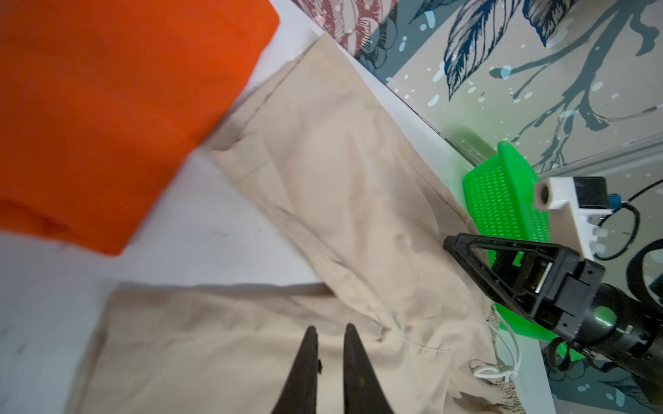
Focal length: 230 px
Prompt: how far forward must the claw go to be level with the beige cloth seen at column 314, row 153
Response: 21.1 cm.

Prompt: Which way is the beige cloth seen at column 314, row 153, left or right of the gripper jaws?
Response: Left.

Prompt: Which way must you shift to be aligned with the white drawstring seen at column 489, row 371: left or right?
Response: Right.

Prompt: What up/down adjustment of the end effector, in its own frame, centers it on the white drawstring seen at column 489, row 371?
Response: 26.7 cm down.

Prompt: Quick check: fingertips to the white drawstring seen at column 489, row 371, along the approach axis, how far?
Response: 13.3 cm.

